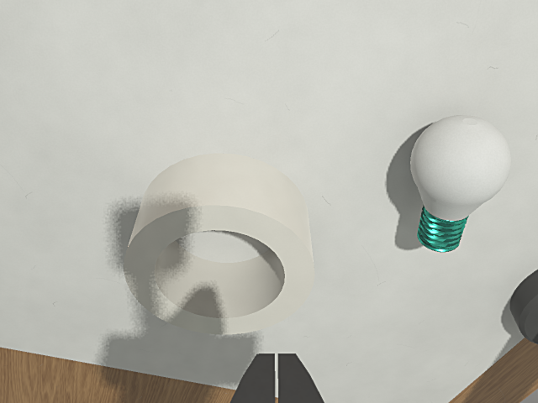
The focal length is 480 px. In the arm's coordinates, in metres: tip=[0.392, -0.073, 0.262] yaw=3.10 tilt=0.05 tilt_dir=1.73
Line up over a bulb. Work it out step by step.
Bulb: at (456, 175)
Going straight down, the gripper lands at: (269, 71)
Error right in the image ≈ 0.091 m
Error up in the image ≈ -0.035 m
Image right, in the arm's axes = (cos(yaw), sin(yaw)) = (cos(3.10), sin(3.10)) = (-0.999, 0.042)
Image up, in the arm's axes = (-sin(yaw), cos(yaw)) = (-0.042, -0.999)
Move = error right · image right + error up · image up = 0.091 · (-0.999, 0.042) + (-0.035) · (-0.042, -0.999) = (-0.089, 0.039) m
Goal = tip + move = (0.392, -0.073) + (-0.089, 0.039) = (0.303, -0.034) m
Distance to move = √((-0.089)² + 0.039²) = 0.097 m
Lined up before moving (within 0.02 m)? 0.097 ≥ 0.02, so no
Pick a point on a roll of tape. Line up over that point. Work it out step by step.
Roll of tape: at (218, 285)
Going straight down, the gripper lands at: (269, 71)
Error right in the image ≈ -0.038 m
Error up in the image ≈ -0.143 m
Image right, in the arm's axes = (cos(yaw), sin(yaw)) = (cos(3.10), sin(3.10)) = (-0.999, 0.042)
Image up, in the arm's axes = (-sin(yaw), cos(yaw)) = (-0.042, -0.999)
Move = error right · image right + error up · image up = -0.038 · (-0.999, 0.042) + (-0.143) · (-0.042, -0.999) = (0.044, 0.141) m
Goal = tip + move = (0.392, -0.073) + (0.044, 0.141) = (0.436, 0.068) m
Distance to move = √(0.044² + 0.141²) = 0.148 m
Lined up before moving (within 0.02 m)? 0.148 ≥ 0.02, so no
